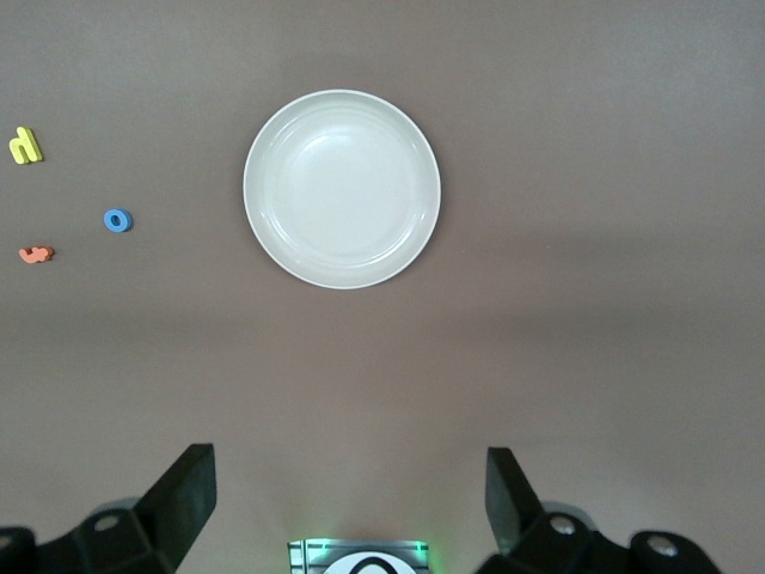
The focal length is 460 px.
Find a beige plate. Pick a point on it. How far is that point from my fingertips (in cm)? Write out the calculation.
Where the fingertips would meet: at (355, 457), depth: about 16.4 cm
Beige plate: at (342, 189), depth: about 48.2 cm
Forward = object depth - fingertip depth = 48.2 - 16.4 = 31.8 cm
Right of the fingertips: about -3.4 cm
Down from the fingertips: about -16.3 cm
Straight-line distance = sqrt(forward^2 + right^2 + down^2) = sqrt(31.8^2 + (-3.4)^2 + (-16.3)^2) = 35.9 cm
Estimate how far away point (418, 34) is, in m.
0.44
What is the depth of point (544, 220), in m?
0.49
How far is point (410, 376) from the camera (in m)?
0.56
